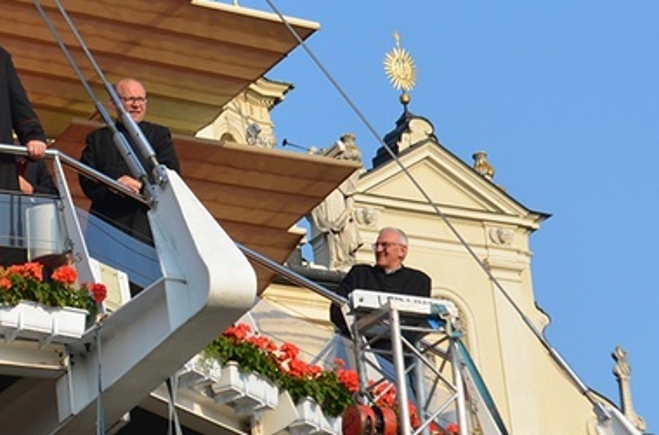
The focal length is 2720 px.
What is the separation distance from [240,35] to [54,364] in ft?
23.1

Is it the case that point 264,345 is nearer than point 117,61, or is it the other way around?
point 264,345

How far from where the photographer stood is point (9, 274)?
15.5 meters

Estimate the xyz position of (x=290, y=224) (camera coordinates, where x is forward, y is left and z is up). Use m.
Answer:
(24.42, 0.35, -0.06)

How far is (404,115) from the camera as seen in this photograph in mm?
37593

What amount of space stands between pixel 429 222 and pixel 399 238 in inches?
733

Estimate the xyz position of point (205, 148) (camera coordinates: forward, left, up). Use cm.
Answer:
(2311, 105, 59)

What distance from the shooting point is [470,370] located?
53.7 ft

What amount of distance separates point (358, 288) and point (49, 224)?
7.20 feet

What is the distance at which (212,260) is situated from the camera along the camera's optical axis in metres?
14.7

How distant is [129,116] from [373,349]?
229 cm

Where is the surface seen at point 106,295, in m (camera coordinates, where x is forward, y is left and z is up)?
(15.87, 1.30, -0.46)

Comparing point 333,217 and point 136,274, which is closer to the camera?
point 136,274

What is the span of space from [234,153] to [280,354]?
6.07 metres

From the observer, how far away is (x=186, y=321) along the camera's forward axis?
14.8 meters

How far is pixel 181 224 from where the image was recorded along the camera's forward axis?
14973mm

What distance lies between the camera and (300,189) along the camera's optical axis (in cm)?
2387

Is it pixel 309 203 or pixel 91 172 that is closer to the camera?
pixel 91 172

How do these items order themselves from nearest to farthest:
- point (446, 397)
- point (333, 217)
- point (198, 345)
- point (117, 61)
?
point (198, 345) → point (446, 397) → point (117, 61) → point (333, 217)

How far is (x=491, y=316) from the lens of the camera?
35.9m

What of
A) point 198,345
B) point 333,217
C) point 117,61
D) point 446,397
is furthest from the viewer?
point 333,217

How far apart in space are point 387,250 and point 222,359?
1280 mm

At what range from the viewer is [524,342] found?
35921 mm
